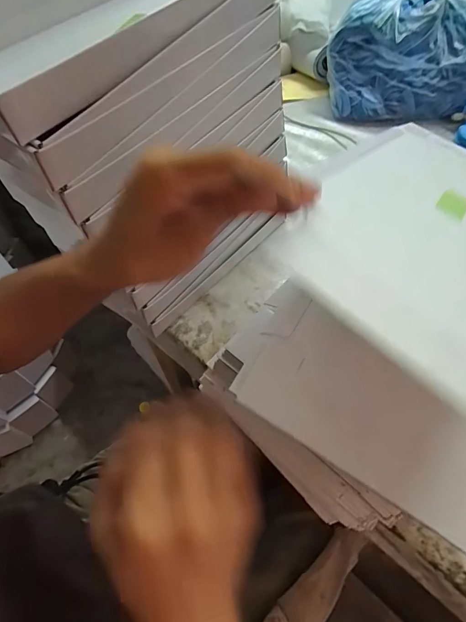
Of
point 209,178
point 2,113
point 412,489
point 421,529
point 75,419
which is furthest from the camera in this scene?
point 75,419

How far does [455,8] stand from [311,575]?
0.953 metres

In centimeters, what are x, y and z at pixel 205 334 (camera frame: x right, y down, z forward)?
(-3.9, 3.4, 49.2)

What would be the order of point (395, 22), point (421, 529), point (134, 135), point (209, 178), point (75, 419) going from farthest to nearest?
point (75, 419) > point (395, 22) > point (421, 529) > point (134, 135) > point (209, 178)

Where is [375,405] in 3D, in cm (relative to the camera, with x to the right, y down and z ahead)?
(11.8, 7.9, 29.7)

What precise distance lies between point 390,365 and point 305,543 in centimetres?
32.2

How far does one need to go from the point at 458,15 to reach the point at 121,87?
2.375 ft

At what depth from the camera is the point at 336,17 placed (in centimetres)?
83.4

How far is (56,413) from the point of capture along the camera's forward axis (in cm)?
115.2

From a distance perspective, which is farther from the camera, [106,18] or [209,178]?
[106,18]

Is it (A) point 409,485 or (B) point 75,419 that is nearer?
(A) point 409,485

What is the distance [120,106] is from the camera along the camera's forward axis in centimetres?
27.7

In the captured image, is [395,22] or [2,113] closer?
[2,113]

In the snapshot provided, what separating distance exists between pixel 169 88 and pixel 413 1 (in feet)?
2.173

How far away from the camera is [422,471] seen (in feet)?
0.930

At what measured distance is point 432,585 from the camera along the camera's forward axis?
0.370 meters

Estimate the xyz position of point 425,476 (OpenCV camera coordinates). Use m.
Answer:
(0.152, 0.131, 0.282)

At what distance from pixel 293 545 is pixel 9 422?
0.921 metres

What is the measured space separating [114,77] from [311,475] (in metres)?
0.353

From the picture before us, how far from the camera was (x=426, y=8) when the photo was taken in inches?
25.17

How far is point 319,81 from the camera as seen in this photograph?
0.826 metres

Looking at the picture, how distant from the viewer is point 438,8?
64.5cm

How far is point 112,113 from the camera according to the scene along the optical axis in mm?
275
